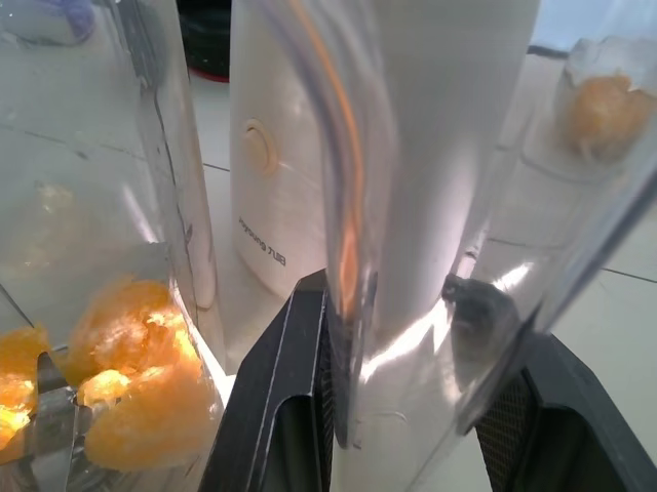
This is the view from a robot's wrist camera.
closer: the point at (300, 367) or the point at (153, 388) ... the point at (300, 367)
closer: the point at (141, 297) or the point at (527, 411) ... the point at (527, 411)
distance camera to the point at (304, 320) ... 70 mm
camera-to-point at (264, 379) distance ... 62 mm
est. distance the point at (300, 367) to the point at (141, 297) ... 83 mm
